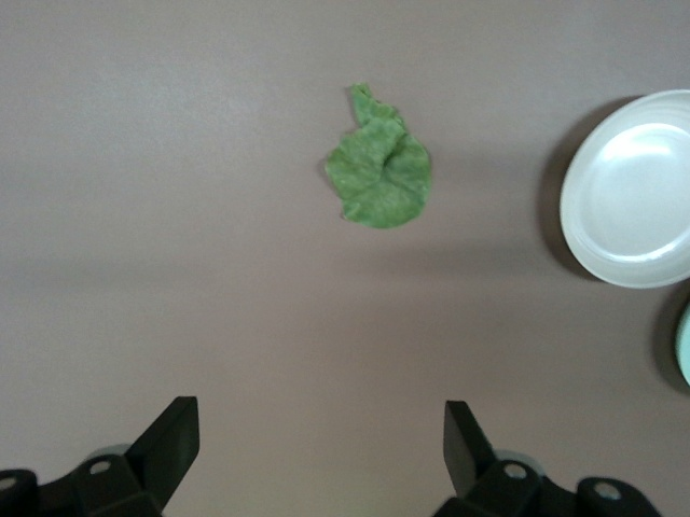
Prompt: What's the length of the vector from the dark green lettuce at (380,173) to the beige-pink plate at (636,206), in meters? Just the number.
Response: 0.273

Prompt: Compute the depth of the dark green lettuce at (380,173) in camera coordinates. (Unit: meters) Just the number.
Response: 0.416

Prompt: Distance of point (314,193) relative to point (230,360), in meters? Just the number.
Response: 0.220

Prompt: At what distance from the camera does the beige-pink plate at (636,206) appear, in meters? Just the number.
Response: 0.434

